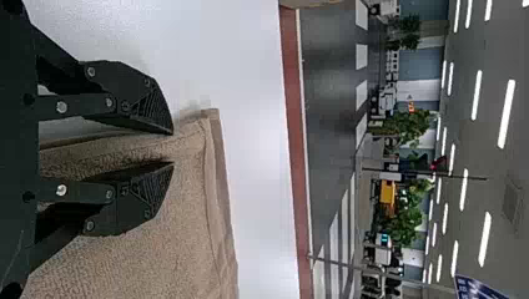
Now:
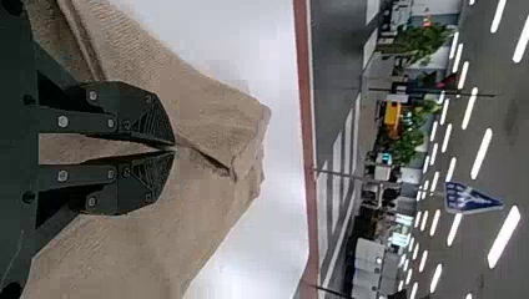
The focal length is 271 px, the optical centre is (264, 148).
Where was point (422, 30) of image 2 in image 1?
[408, 115]
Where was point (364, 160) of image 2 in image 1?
[363, 241]
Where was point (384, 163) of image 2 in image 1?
[384, 246]
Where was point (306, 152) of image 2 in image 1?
[301, 237]
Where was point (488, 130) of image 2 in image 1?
[487, 213]
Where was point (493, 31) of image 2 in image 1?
[473, 118]
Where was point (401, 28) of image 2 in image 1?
[388, 112]
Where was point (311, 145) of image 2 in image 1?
[306, 229]
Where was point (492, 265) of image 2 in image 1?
out of view
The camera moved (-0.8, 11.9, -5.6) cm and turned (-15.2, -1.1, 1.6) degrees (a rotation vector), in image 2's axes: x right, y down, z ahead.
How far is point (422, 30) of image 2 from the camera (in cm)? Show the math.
In image 1: (408, 115)
Lens distortion: small
Without the rotation = (408, 115) rotated by (15.2, 1.1, -1.6) degrees = (424, 32)
Disparity in x = 424 - 422 = 2 px, too small to triangulate
Depth by eye: about 807.7 cm
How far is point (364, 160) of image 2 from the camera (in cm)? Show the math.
In image 1: (363, 241)
Lens distortion: small
Without the rotation = (363, 241) rotated by (15.2, 1.1, -1.6) degrees = (365, 163)
Disparity in y = 163 - 160 = 3 px, too small to triangulate
Depth by eye: about 823.0 cm
